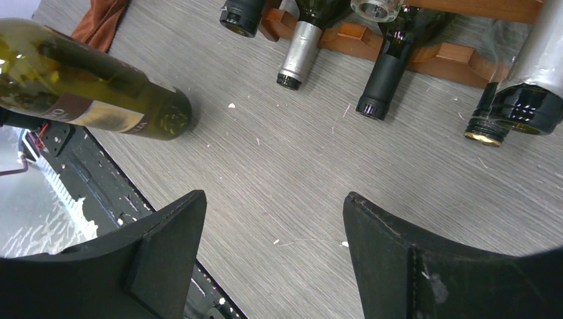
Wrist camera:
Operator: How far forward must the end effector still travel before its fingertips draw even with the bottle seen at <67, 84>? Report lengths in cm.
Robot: 11.6 cm
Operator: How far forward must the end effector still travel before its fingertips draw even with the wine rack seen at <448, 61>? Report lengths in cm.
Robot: 14.4 cm
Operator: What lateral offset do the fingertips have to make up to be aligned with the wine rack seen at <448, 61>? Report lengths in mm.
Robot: Right: 152 mm
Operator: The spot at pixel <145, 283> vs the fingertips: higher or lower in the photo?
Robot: Lower
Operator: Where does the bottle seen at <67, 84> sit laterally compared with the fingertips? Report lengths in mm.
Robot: Left: 168 mm
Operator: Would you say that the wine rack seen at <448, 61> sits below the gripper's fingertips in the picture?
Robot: No
